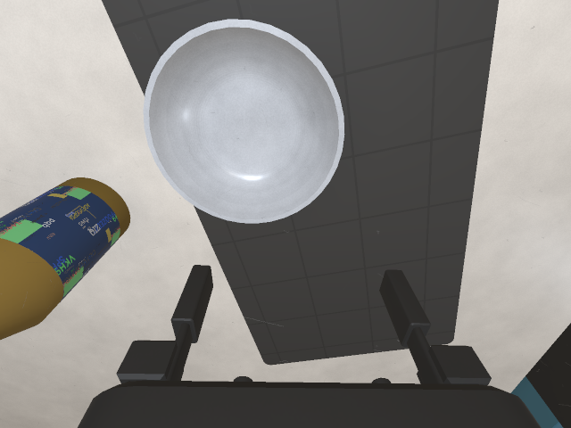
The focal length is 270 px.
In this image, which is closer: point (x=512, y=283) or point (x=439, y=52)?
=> Point (x=439, y=52).
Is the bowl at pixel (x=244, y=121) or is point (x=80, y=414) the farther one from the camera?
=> Point (x=80, y=414).
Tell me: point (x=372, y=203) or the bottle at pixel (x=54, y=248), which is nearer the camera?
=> The bottle at pixel (x=54, y=248).
